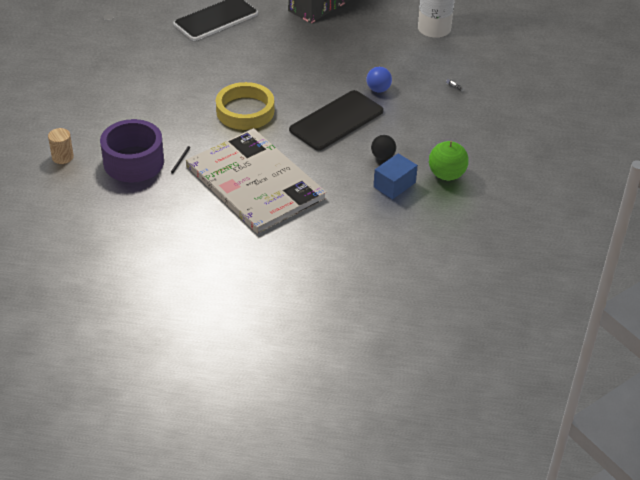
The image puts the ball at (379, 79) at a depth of 196 cm.
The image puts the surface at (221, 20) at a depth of 212 cm.
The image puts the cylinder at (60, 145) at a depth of 182 cm.
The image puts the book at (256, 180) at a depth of 180 cm.
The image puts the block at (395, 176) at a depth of 178 cm.
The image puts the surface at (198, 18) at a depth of 212 cm.
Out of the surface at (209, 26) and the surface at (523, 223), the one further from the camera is the surface at (209, 26).
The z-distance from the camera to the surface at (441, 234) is 175 cm.
